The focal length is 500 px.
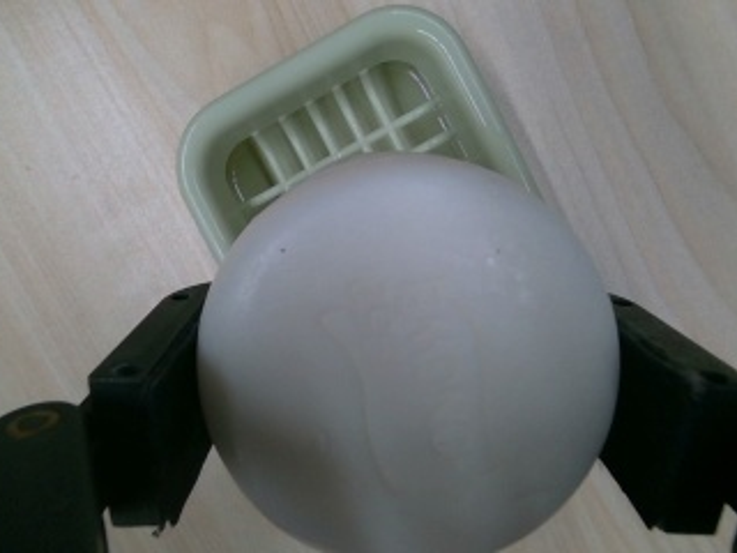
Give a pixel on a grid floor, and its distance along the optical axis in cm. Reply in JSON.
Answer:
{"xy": [316, 127], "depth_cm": 14.7}

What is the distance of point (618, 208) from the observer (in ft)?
0.55

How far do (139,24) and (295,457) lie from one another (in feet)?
0.50

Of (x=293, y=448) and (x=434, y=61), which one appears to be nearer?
(x=293, y=448)

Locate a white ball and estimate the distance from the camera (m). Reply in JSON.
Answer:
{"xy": [408, 346], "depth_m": 0.067}

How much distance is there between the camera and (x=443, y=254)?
0.07 m

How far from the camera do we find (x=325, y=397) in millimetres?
69

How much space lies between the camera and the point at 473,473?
0.230ft

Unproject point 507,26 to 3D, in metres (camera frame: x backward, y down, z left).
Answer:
(-0.157, -0.078, -0.043)

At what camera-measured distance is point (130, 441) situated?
0.215 ft

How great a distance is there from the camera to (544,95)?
0.16 meters

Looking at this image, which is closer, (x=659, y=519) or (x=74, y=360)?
(x=659, y=519)

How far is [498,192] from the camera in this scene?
0.238ft

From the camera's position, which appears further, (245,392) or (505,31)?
(505,31)

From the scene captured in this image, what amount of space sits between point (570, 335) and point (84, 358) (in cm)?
16.6

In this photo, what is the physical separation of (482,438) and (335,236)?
0.03m

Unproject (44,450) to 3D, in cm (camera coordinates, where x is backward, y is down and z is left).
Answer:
(-5.7, 2.1, 3.9)

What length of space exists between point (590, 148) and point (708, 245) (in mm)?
50

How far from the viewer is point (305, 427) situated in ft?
0.23
